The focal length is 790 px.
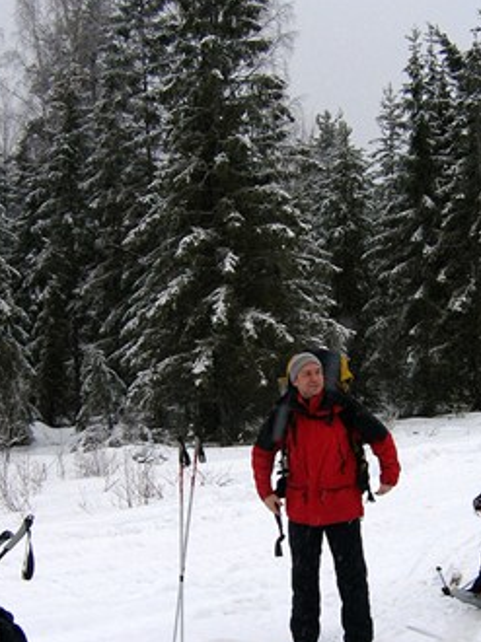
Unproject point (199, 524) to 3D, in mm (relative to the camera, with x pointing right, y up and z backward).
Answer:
(-456, -2278, -8768)

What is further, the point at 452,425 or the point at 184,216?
the point at 452,425

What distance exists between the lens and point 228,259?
16.4 m

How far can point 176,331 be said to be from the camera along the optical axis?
57.8 ft

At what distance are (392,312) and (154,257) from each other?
37.7 feet

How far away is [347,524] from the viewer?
473cm

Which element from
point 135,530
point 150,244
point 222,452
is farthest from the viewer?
point 150,244

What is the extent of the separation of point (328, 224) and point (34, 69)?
1283cm

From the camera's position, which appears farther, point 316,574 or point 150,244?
point 150,244

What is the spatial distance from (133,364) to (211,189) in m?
4.33

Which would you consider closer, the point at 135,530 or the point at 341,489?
the point at 341,489

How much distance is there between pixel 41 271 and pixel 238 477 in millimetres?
16722

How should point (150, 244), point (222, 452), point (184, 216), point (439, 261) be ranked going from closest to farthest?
point (222, 452) < point (184, 216) < point (150, 244) < point (439, 261)

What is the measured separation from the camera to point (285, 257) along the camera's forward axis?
57.0ft

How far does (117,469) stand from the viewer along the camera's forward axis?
12585 millimetres

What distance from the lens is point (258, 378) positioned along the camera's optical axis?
54.7 ft

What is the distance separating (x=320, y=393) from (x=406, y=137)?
24598mm

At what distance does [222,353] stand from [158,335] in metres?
1.65

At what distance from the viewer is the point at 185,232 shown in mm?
18128

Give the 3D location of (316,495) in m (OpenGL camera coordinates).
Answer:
(0.46, -1.06, -4.73)

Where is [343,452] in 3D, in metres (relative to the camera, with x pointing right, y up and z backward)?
(0.63, -0.80, -4.75)

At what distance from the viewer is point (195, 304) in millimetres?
17507

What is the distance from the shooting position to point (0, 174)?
3088 cm
